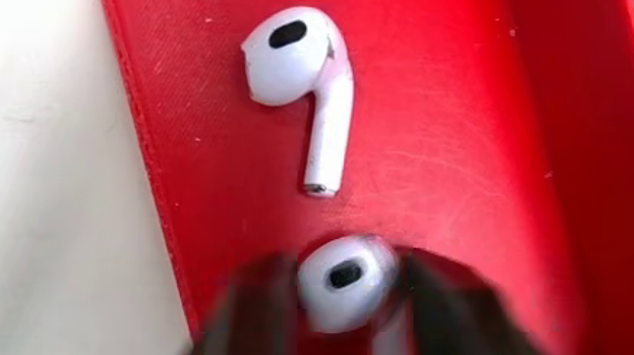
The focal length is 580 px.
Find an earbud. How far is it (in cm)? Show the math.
Location: (296, 55)
Edge pixels: (283, 10), (329, 195)
Apparent size = √((329 − 283)² + (195 − 10)²) = 191 px
True size ≈ 3.5 cm
Distance = focal length × true size / apparent size = 580 × 3.5 / 191 = 10.6 cm
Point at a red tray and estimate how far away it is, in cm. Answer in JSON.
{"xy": [512, 154], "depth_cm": 11.5}
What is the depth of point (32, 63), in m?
0.105
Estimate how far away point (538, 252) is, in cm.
11.3
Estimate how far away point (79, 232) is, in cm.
10.5
